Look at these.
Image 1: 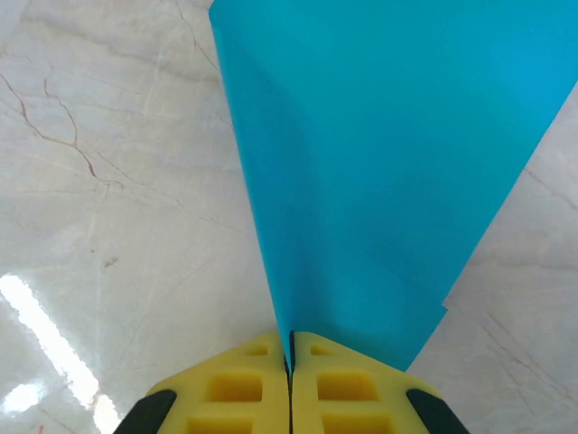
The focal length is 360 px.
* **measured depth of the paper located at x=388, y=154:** 11.1 cm
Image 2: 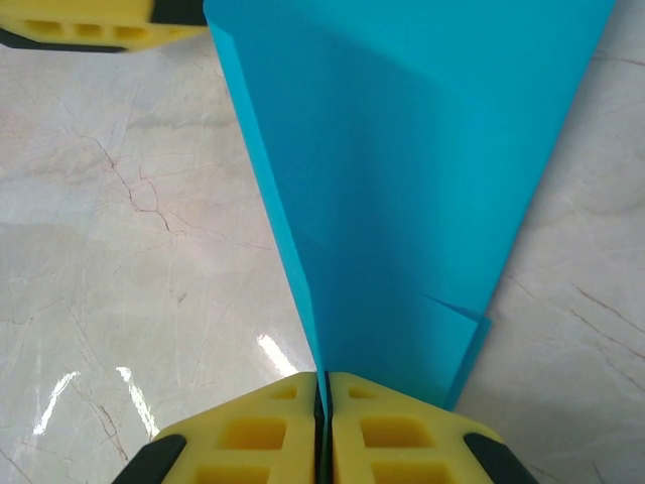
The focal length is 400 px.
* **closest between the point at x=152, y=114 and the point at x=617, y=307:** The point at x=617, y=307
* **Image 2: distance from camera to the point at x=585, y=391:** 7.4 cm
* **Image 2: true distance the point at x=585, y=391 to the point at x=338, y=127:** 8.2 cm
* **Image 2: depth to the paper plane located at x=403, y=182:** 9.7 cm
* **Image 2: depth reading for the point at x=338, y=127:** 10.8 cm
